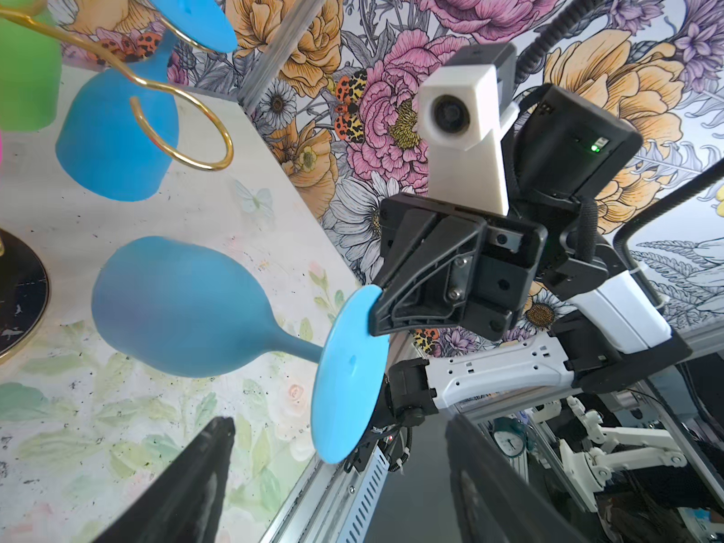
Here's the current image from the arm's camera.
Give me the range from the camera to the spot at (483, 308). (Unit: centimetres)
19.7
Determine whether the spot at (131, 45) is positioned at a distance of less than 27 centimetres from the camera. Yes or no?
no
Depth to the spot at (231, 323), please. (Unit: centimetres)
16.4
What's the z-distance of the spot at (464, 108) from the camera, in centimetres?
14.9
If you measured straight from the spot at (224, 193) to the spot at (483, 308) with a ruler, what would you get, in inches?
21.5
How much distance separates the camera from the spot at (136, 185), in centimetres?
26.6
